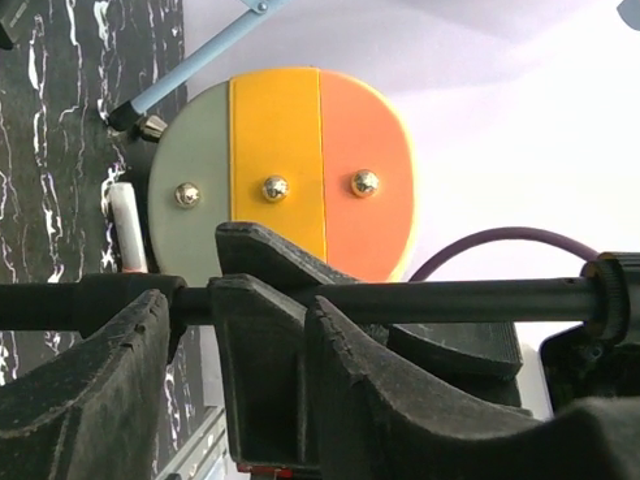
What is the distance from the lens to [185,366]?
62.6 cm

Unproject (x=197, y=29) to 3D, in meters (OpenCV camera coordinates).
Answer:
(-0.165, -0.282, 0.736)

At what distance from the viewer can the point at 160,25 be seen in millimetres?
605

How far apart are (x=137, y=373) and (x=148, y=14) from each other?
0.556 metres

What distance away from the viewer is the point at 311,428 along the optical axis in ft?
0.596

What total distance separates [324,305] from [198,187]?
372 mm

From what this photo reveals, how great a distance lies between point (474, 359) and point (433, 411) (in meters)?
0.135

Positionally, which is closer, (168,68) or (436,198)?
(168,68)

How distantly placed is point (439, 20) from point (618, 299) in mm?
633

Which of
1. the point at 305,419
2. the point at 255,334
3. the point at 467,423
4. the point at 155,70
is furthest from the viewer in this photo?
the point at 155,70

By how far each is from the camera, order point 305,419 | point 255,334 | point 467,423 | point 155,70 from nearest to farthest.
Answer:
point 467,423 → point 255,334 → point 305,419 → point 155,70

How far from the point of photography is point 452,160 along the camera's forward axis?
0.718 meters

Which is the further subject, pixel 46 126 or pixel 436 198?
pixel 436 198

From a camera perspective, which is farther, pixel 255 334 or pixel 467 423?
pixel 255 334

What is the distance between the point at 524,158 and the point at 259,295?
24.90 inches

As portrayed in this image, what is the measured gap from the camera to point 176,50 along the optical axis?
2.143 feet

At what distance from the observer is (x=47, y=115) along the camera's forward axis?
360mm

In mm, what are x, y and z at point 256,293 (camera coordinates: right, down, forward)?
(-17, 14, 145)

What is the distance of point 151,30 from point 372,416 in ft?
1.914

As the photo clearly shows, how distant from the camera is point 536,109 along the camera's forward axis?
710mm

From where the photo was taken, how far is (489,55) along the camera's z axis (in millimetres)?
713

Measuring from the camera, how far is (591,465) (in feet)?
0.115

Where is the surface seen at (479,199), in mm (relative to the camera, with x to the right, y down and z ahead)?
(191, -49, 717)
